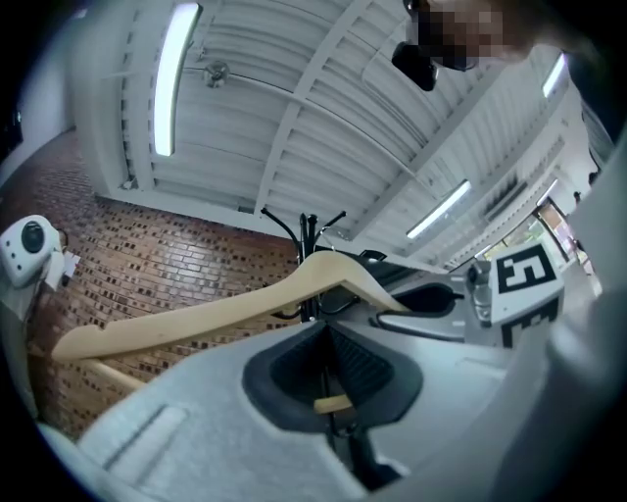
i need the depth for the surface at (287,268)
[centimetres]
~144.1 centimetres
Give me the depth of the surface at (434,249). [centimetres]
~320.1 centimetres
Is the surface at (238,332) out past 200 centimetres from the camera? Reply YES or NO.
NO
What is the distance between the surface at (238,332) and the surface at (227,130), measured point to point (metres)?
~1.717 metres
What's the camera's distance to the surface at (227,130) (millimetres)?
~1012 millimetres
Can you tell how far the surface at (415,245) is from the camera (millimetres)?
~2826 millimetres
